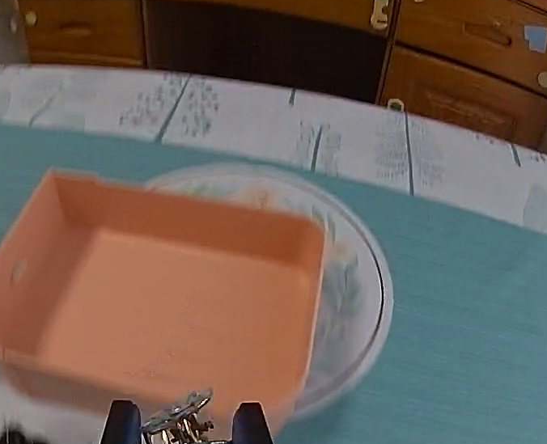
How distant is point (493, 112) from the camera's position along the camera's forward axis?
2.930 feet

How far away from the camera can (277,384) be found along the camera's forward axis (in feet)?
0.850

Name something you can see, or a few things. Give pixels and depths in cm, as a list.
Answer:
- small blue flower hair clip (183, 435): 11.3 cm
- patterned plate (365, 261): 33.2 cm

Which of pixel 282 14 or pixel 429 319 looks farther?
pixel 282 14

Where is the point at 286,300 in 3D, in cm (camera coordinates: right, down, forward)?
(0.8, 4.7, 29.9)

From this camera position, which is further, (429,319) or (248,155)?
(248,155)

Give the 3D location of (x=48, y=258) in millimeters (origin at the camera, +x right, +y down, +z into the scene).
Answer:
(-142, 21, 292)

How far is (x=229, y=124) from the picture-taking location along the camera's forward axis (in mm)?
428

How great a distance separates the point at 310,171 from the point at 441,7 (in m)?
0.595

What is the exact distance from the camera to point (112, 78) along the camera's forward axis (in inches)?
18.70

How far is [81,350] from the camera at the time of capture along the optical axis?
25.9 centimetres

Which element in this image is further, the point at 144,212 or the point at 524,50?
the point at 524,50

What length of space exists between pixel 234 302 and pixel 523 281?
0.712 ft

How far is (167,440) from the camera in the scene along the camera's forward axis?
0.112m

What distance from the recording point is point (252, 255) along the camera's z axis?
316 mm

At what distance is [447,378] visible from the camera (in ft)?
0.900

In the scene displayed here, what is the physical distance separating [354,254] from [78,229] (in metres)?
0.189

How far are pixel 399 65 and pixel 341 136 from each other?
1.799ft
